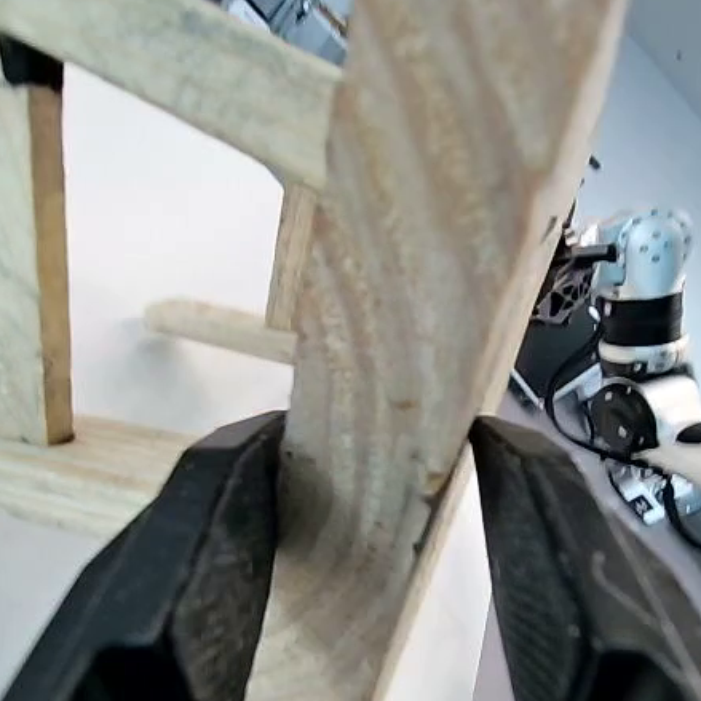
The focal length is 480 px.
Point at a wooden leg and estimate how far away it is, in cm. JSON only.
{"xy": [8, 144], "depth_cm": 8.3}
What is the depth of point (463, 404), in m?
0.075
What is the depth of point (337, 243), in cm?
7.1
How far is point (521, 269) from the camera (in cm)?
6.7
